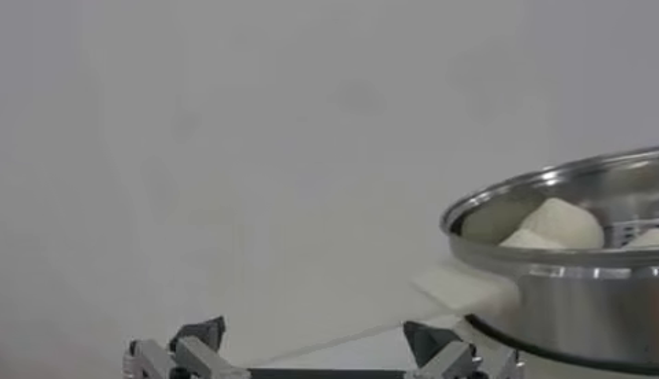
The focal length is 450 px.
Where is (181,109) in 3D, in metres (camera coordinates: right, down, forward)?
(-0.207, -0.112, 0.626)

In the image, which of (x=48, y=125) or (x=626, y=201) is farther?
(x=48, y=125)

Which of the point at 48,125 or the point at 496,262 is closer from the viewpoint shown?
the point at 496,262

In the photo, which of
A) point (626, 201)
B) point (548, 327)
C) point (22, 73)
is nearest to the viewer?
point (548, 327)

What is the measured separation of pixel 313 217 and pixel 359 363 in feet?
0.709

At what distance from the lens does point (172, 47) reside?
2.010ft

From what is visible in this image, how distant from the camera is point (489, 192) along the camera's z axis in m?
0.467

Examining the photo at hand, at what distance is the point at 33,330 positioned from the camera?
2.140 ft

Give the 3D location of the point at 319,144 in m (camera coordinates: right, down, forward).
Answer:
(-0.016, -0.063, 0.649)

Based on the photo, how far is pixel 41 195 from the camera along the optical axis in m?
0.626

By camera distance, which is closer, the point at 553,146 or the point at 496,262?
the point at 496,262

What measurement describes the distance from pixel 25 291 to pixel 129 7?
444 millimetres

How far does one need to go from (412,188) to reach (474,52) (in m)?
0.204

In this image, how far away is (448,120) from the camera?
66.0cm

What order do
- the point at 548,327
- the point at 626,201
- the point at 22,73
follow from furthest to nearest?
1. the point at 22,73
2. the point at 626,201
3. the point at 548,327

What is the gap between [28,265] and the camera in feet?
2.094

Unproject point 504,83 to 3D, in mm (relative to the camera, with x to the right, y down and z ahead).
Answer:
(244, -148, 658)

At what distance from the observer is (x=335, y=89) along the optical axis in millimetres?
639

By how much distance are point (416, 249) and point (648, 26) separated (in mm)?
437

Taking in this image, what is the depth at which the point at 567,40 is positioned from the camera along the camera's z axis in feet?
2.148

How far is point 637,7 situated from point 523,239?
465 millimetres

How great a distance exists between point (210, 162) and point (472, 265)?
1.383 ft

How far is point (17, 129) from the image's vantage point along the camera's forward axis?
0.611m
